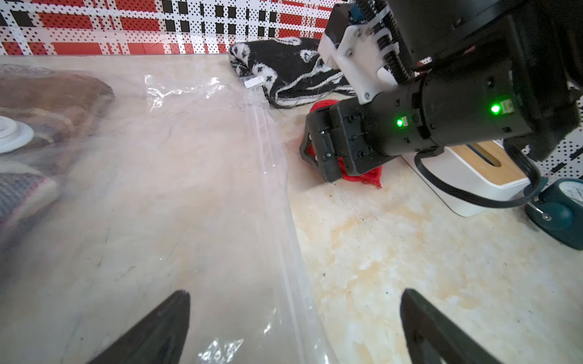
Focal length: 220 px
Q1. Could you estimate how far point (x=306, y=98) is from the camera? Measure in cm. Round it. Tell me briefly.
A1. Roughly 42 cm.

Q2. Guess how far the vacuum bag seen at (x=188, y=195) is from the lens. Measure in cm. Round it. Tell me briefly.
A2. Approximately 24 cm.

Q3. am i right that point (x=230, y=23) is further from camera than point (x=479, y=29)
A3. Yes

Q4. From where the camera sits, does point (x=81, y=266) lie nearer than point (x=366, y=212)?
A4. Yes

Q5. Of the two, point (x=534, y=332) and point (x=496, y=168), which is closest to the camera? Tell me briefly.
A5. I'd say point (x=534, y=332).

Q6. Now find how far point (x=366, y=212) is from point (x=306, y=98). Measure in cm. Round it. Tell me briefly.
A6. The distance is about 24 cm.

